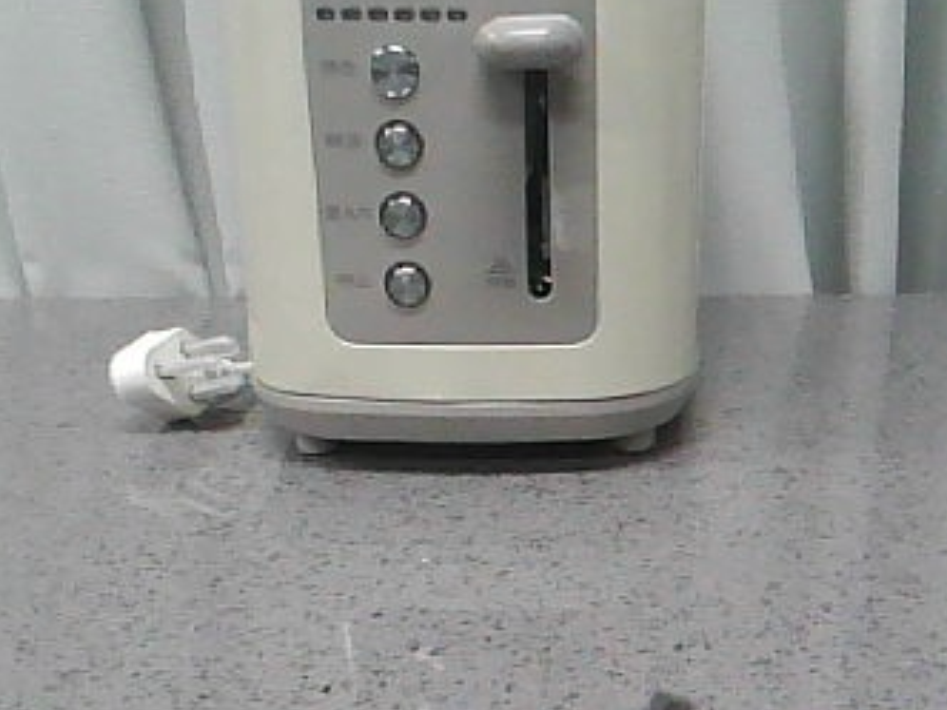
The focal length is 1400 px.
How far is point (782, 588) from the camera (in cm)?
37.2
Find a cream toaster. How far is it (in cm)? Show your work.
Location: (463, 146)
Opposite edges: (235, 162), (697, 162)
Span in the image = 697 - 235 = 462 px
True span: about 14.0 cm
Depth = focal length * true span / span in the image = 1400 * 14.0 / 462 = 42.4 cm
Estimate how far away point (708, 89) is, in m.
0.66
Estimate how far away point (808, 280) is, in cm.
69.2
